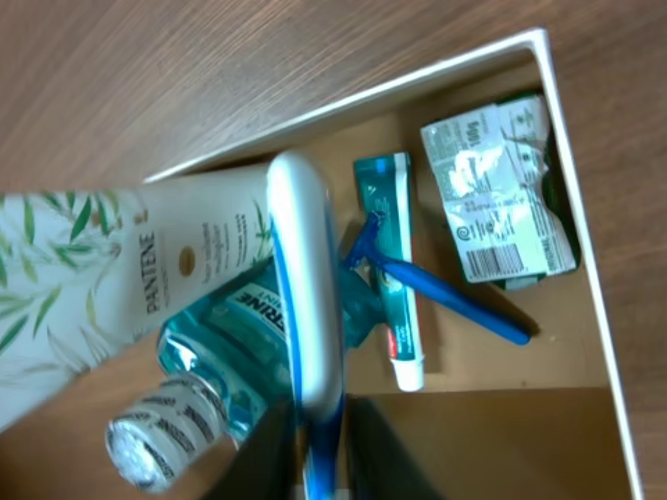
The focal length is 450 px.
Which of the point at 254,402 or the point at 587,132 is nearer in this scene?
the point at 254,402

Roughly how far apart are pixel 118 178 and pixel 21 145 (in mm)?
126

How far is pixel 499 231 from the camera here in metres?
0.217

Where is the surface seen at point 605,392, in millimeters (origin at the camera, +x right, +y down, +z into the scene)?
(147, 77, 243)

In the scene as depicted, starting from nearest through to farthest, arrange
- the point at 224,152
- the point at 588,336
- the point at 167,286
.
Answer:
the point at 167,286 < the point at 224,152 < the point at 588,336

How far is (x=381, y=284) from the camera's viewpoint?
271 millimetres

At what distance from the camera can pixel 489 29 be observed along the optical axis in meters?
0.222

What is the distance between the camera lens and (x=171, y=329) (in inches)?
7.58

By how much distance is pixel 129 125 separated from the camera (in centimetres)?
34.4

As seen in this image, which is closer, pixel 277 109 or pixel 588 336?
pixel 588 336

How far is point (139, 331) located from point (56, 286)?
39 mm

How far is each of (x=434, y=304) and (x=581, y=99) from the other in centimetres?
13.6

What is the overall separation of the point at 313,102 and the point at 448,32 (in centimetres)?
8.6

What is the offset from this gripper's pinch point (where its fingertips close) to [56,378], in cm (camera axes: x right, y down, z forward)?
(-9.1, 0.8, 5.3)

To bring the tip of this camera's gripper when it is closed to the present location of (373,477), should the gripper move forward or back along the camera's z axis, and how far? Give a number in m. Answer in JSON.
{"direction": "back", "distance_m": 0.033}

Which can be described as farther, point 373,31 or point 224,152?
point 373,31

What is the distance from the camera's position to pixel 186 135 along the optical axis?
32.3 centimetres

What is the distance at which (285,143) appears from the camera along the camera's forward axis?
24.2 centimetres

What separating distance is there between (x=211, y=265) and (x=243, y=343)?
0.038m

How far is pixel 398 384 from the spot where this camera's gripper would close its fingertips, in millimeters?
226

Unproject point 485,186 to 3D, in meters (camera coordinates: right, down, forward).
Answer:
(0.072, -0.030, 0.214)

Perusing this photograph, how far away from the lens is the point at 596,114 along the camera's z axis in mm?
214

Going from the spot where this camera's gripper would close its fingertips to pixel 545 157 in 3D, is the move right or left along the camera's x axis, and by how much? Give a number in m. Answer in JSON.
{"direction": "right", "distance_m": 0.097}

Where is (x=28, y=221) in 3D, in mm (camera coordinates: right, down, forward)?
(-88, -8, 129)

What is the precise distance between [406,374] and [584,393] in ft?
0.326

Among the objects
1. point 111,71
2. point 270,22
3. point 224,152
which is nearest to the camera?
point 224,152

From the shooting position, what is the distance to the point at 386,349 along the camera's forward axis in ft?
0.998
